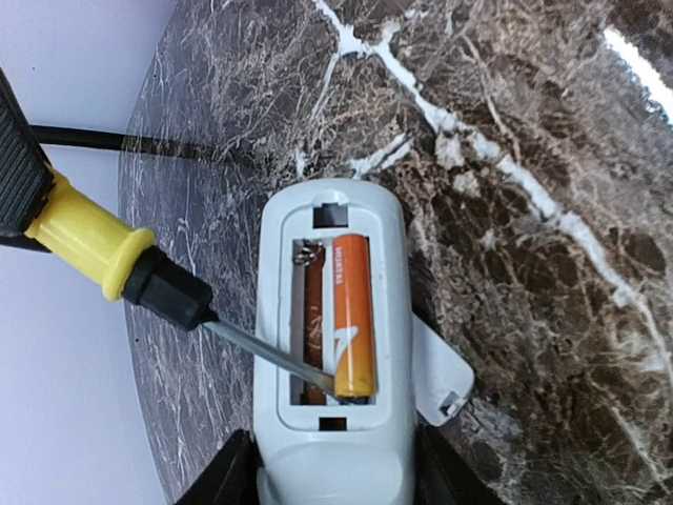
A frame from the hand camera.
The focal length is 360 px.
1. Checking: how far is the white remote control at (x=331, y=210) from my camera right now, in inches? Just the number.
4.1
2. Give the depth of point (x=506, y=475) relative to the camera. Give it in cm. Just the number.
9.6
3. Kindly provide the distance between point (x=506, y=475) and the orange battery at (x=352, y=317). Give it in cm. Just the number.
8.1
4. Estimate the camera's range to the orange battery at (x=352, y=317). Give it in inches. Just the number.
3.4
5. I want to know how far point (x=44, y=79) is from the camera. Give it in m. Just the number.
0.501
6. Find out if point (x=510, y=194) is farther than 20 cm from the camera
nope
